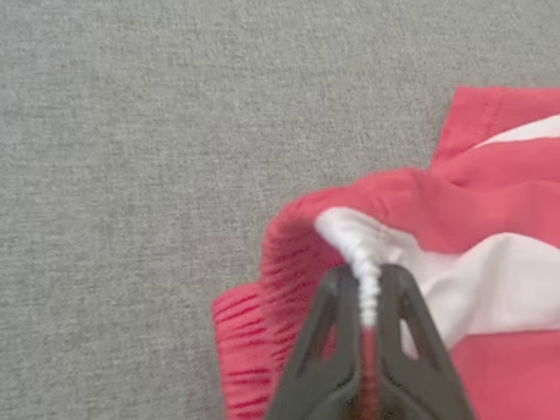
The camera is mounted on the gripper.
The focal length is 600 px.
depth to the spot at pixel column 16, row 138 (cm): 18.2
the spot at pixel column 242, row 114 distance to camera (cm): 20.2
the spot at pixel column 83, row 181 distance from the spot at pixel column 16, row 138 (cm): 2.3
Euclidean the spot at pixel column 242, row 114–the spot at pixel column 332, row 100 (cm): 3.3
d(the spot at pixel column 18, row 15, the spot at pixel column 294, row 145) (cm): 9.7
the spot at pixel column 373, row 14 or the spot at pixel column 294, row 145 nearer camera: spot at pixel column 294, row 145
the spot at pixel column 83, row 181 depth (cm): 17.9
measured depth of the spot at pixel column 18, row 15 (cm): 20.4
